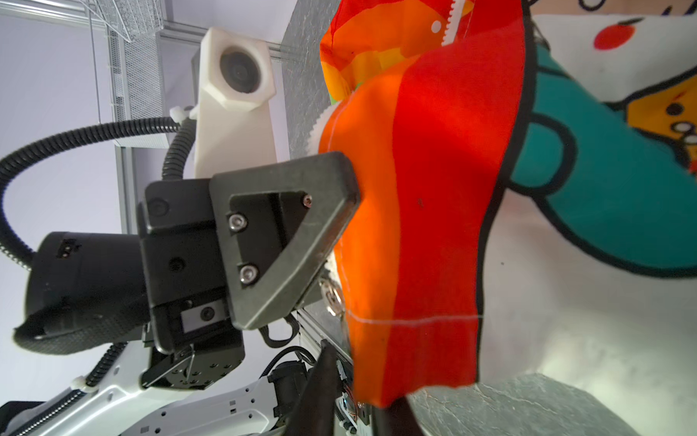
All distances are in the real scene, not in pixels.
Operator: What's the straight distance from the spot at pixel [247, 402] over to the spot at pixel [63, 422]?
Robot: Roughly 22.2 centimeters
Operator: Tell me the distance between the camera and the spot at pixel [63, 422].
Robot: Roughly 23.1 centimeters
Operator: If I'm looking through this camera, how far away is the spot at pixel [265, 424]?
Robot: Roughly 39.8 centimeters
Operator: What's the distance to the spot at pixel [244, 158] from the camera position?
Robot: Roughly 14.8 centimeters
